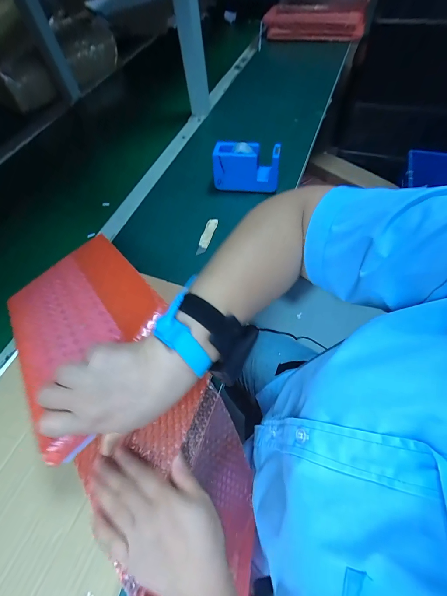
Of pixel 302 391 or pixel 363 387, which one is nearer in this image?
pixel 363 387

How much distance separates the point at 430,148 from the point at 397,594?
1.716 metres

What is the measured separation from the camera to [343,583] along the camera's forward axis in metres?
0.173

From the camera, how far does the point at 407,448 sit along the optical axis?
18.8 centimetres

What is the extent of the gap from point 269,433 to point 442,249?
0.270 meters

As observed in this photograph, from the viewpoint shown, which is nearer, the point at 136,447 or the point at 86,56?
the point at 136,447

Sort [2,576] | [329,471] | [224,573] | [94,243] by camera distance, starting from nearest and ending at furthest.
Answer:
[329,471]
[224,573]
[2,576]
[94,243]

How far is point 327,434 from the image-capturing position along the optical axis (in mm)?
231

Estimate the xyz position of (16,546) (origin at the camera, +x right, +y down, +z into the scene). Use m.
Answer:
(-0.231, 0.278, 0.322)

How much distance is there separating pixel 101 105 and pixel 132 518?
1.064m

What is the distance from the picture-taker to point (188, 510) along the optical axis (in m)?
0.302

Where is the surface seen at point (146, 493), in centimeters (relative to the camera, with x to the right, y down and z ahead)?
(-8.3, 21.0, 31.0)

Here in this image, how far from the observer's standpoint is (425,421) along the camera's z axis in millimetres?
187

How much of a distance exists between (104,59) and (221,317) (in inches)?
43.93

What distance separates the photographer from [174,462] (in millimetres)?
331

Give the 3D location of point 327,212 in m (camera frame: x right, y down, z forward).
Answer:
(0.103, -0.085, 0.285)

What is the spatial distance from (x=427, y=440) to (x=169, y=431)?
10.84 inches

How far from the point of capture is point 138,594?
286 millimetres

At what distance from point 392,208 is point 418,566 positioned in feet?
0.809

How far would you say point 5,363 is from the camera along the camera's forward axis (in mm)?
437

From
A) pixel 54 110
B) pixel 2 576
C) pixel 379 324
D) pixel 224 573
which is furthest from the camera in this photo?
pixel 54 110

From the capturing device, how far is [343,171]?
4.637 ft
